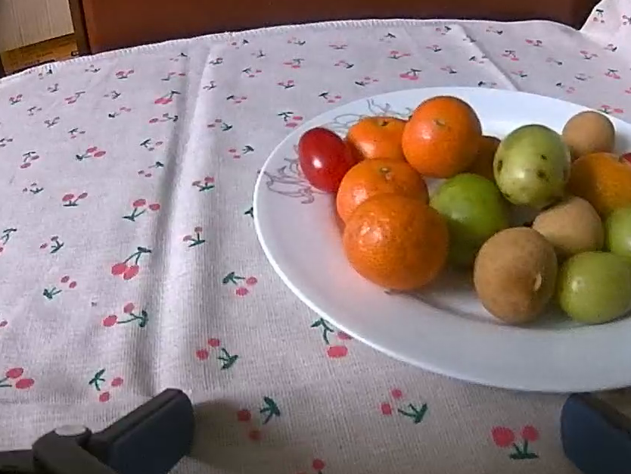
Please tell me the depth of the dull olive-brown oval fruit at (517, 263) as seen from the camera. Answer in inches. Around 6.3 in.
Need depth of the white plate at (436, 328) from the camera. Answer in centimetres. About 16.3 cm from the camera.
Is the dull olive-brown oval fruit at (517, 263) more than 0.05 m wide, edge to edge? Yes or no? No
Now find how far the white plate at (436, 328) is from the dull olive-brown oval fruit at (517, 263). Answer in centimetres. 3.0 cm or so.
